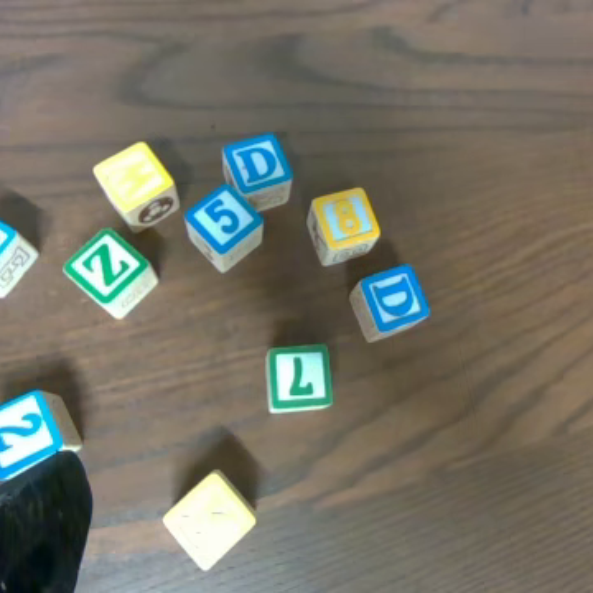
> Gripper yanks the yellow cube turned cornerwise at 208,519 sideways, camera view: which way does it go, left or right?
[A] right [B] left
A
> A tool is carried from the yellow cube turned cornerwise straight over to the blue-edged cube at 391,305. Does it head right or left in the picture?
[A] right [B] left
A
> If this photo were flipped top-to-bottom, on which side would the blue-edged cube at 391,305 appear, right or left?
[A] right [B] left
A
